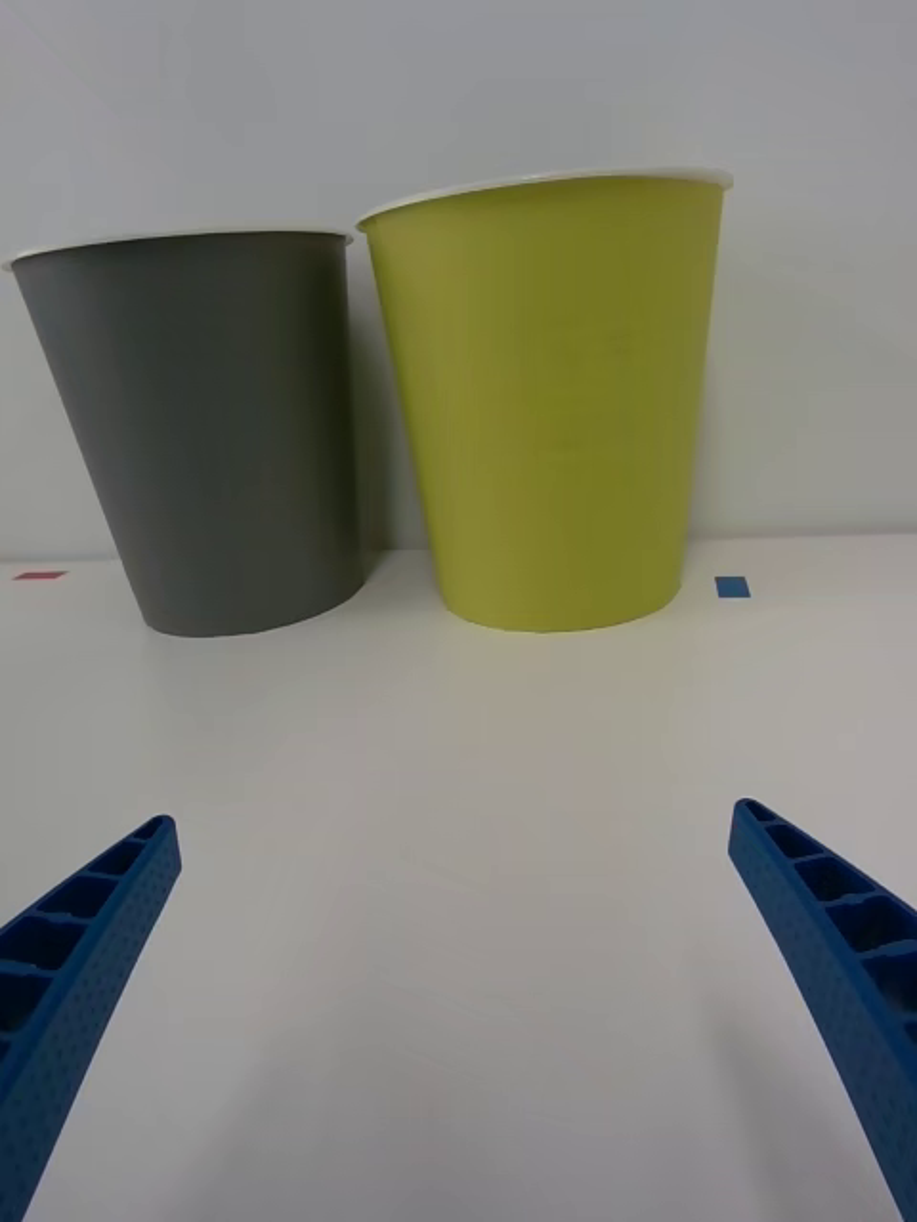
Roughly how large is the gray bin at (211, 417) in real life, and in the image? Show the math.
Physical size ~ 23.2 cm
Edge pixels: (178, 235), (197, 635)
Apparent size = sqrt((197 - 178)**2 + (635 - 235)**2) = 400 px
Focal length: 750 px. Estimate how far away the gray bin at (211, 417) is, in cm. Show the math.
Distance = focal length * physical size / apparent size = 750 * 23.2 / 400 = 43.5 cm
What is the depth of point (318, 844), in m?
0.277
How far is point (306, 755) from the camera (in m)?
0.336
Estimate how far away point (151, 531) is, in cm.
45.2
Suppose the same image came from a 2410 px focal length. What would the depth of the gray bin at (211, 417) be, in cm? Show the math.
Distance = focal length * physical size / apparent size = 2410 * 23.2 / 400 = 139.8 cm
